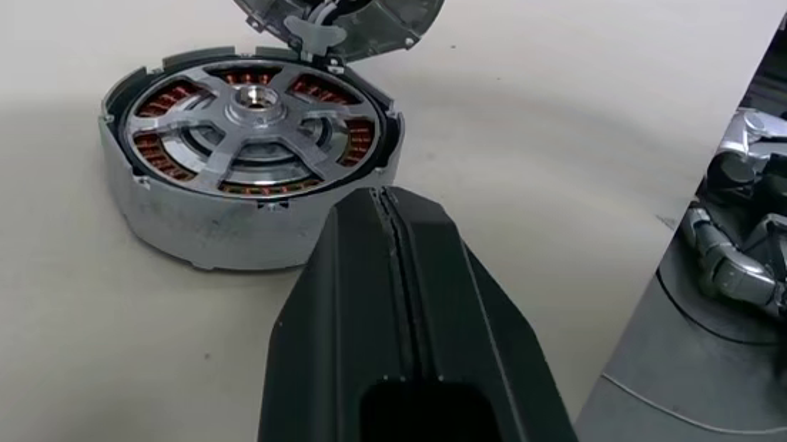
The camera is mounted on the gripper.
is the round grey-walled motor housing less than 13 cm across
yes
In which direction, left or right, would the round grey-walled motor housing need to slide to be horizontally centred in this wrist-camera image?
right
